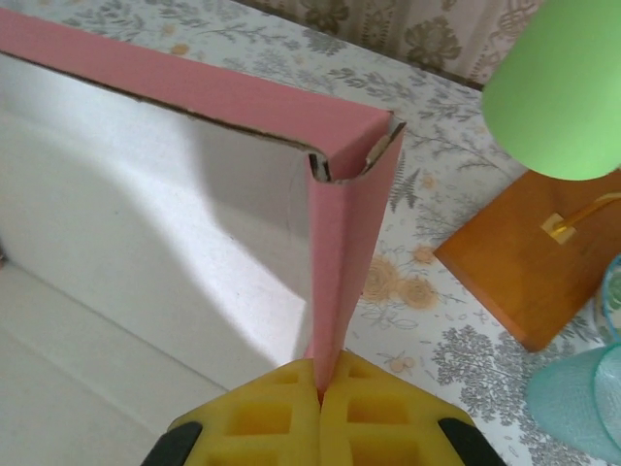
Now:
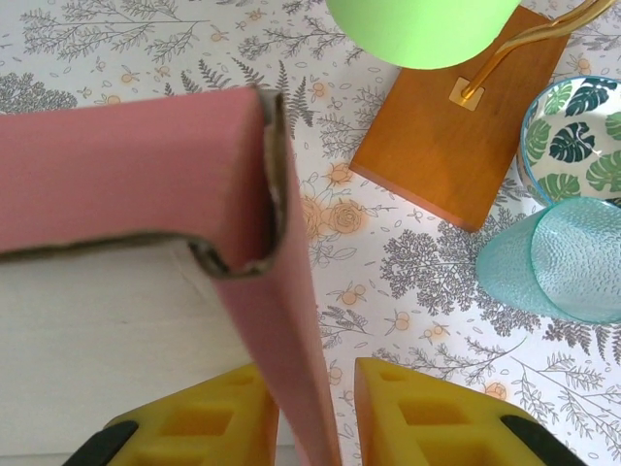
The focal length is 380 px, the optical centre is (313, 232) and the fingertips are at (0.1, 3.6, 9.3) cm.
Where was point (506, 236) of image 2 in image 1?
[567, 364]
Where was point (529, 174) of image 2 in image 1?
[606, 317]
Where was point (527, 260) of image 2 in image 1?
[589, 394]
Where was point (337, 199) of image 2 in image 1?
[414, 275]
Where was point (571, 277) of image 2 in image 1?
out of view
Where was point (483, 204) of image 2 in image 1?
[549, 329]
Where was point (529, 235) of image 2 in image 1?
[591, 369]
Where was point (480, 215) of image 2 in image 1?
[544, 337]
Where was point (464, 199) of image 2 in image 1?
[532, 317]
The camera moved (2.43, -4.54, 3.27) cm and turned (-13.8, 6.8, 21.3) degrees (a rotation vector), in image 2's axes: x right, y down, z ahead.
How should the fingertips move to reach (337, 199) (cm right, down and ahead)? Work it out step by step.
Same point in image 1: (414, 275)
Lens distortion: small
With the camera's turn undone = (414, 275) rotated by (13.8, -6.8, -21.3) degrees = (360, 154)
Shift in y = 154 - 199 = -45 px
Pixels from centre = 154 - 232 = -78 px
Depth = (focal length × move down - pixels from centre × move ahead) / shift = (380 × (-4.54) - (-78) × 3.27) / (-45) = (-1725.2 - (-255.06)) / (-45) = -1470.14 / (-45) = 32.7 cm
Right of the camera = (x - centre x) × depth / focal length = (337 - 313) × 32.7 / 380 = 2.1 cm
Down from the camera = (y - centre y) × depth / focal length = (199 - 232) × 32.7 / 380 = -2.8 cm
Offset = (right, down, depth) - fingertips = (2.1, -2.8, 32.7) - (0.1, 3.6, 9.3) = (2.0, -6.4, 23.4) cm
Between the fingers? no
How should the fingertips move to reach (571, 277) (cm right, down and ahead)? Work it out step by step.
Same point in image 1: out of view, so can't triangulate
Depth by eye ≈ 28.2 cm
Right of the camera ≈ 19.5 cm
Down from the camera ≈ 3.3 cm
Offset = (right, down, depth) - fingertips = (19.5, 3.3, 28.2) - (0.1, 3.6, 9.3) = (19.4, -0.3, 18.9) cm
Between the fingers? no
